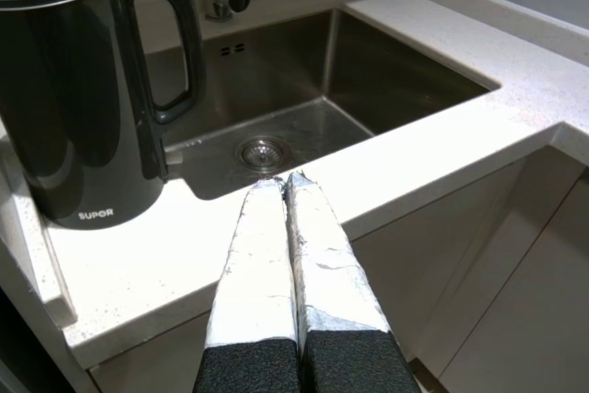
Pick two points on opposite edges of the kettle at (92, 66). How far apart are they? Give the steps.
Physical span ≈ 18.8 cm
Edges: (0, 115), (195, 13)
Span in the image = √((195 − 0)² + (115 − 13)²) = 220 px
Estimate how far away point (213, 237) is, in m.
0.448
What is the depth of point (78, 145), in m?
0.383
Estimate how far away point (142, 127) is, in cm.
41.8
